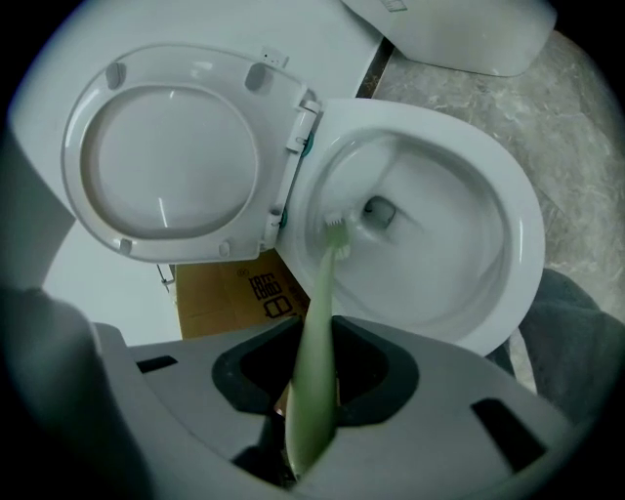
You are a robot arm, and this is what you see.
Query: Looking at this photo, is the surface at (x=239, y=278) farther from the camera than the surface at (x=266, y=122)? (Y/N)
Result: Y
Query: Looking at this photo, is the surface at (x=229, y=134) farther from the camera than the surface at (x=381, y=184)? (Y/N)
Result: N
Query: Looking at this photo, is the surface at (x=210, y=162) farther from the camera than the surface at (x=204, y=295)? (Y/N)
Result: N
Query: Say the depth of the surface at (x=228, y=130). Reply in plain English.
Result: 16.4 cm or so.
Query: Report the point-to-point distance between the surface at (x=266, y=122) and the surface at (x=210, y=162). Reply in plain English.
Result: roughly 10.6 cm
